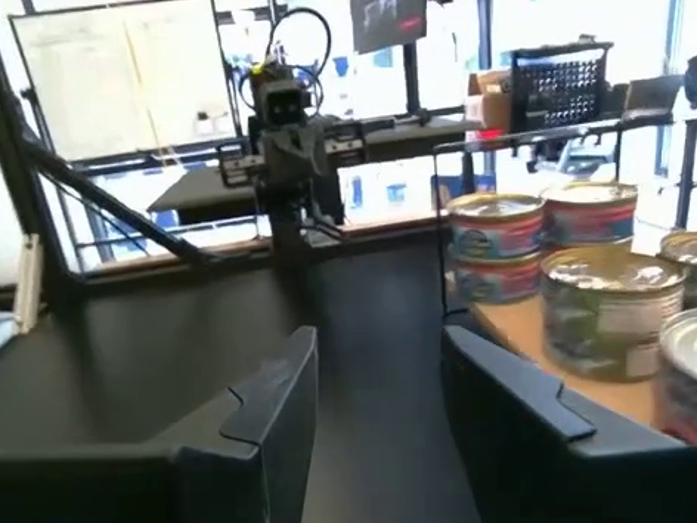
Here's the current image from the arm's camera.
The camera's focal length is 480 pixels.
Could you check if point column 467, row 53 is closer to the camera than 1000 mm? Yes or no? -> No.
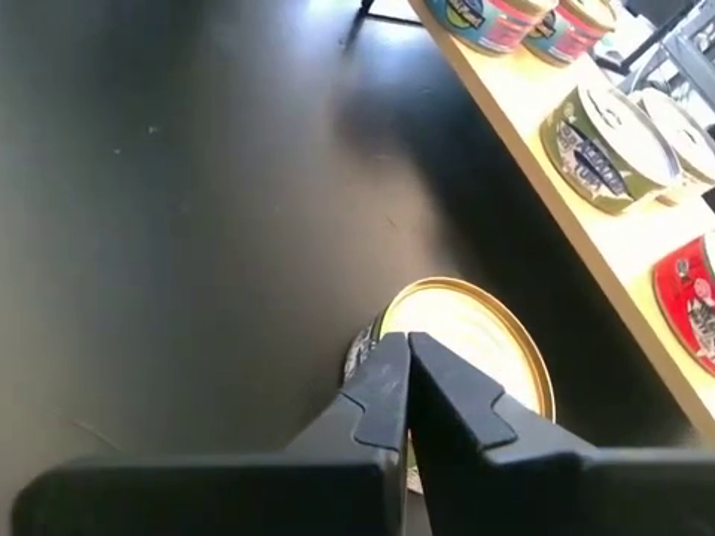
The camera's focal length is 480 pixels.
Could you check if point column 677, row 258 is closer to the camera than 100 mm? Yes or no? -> No.
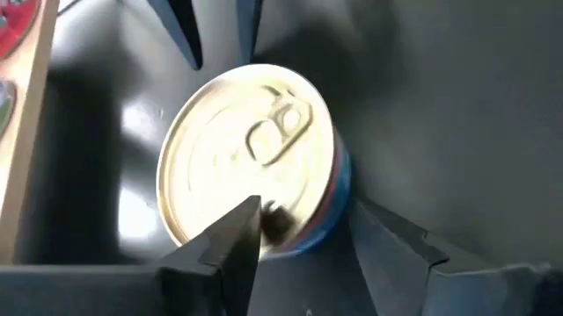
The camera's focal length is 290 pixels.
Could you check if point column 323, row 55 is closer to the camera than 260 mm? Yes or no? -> Yes.
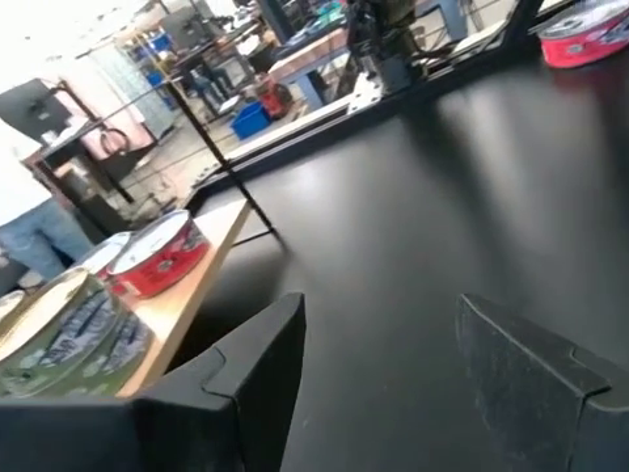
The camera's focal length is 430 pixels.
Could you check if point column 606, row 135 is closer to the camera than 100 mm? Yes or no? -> No.
